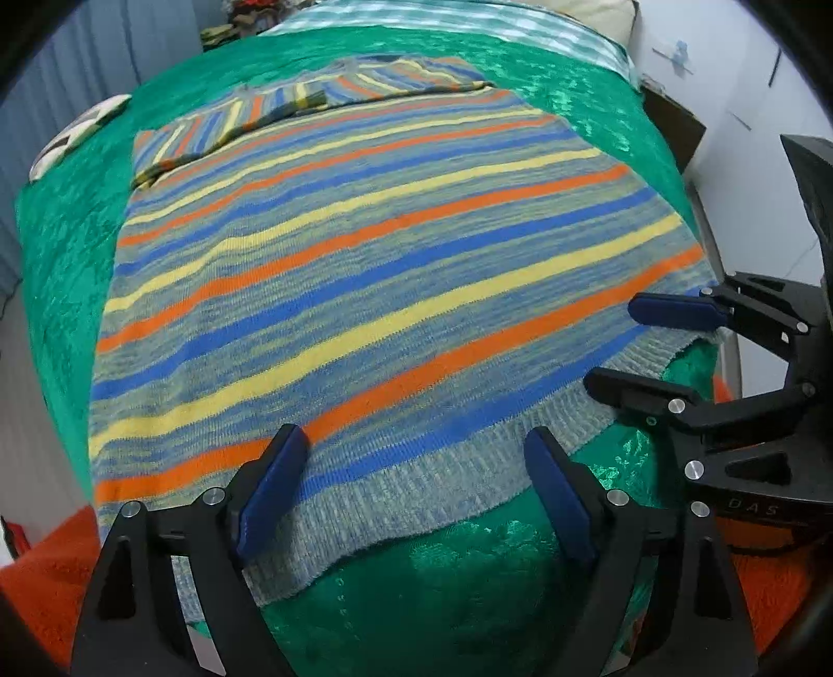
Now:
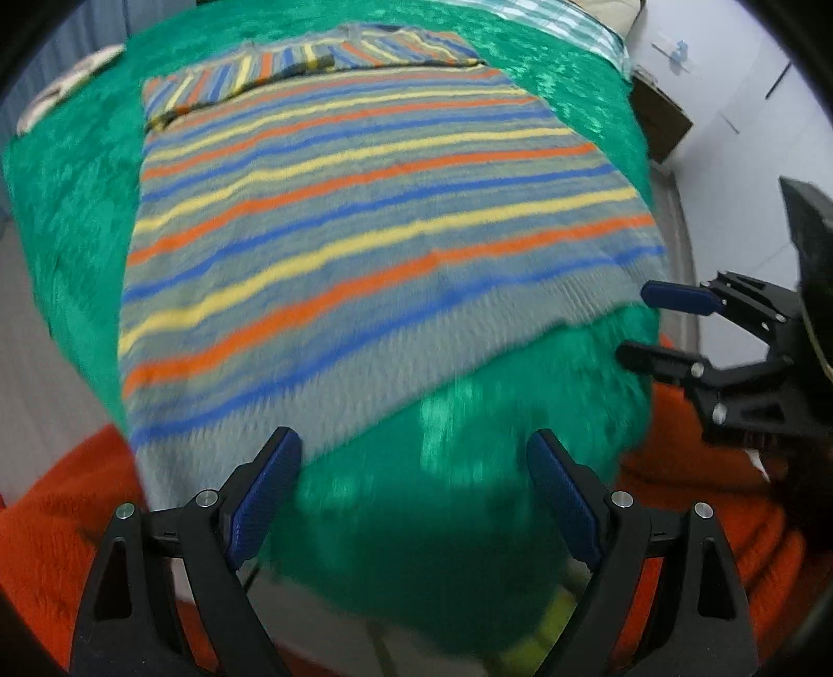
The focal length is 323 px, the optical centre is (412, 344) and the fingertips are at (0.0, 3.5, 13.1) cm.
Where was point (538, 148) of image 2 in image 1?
[565, 176]
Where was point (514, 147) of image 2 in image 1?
[536, 178]
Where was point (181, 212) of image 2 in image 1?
[151, 288]
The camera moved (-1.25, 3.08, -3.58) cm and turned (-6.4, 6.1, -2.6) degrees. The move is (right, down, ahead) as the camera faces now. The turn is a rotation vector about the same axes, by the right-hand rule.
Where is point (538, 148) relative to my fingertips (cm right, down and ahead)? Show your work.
Same point in image 1: (565, 176)
Lens distortion: too large to triangulate
Estimated depth ≈ 20.9 cm
Right of the camera ≈ 10.1 cm
Down from the camera ≈ -15.7 cm
From the fingertips = (right, down, depth) − fingertips = (10.1, -15.7, 20.9) − (0.0, 3.5, 13.1) = (10.1, -19.2, 7.8) cm
Between the fingers? no
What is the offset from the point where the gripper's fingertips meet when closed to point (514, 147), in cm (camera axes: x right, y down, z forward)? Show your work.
Same point in image 1: (536, 178)
Lens distortion: too large to triangulate
Estimated depth ≈ 20.6 cm
Right of the camera ≈ 7.9 cm
Down from the camera ≈ -15.2 cm
From the fingertips = (right, down, depth) − fingertips = (7.9, -15.2, 20.6) − (0.0, 3.5, 13.1) = (7.9, -18.7, 7.5) cm
Between the fingers? no
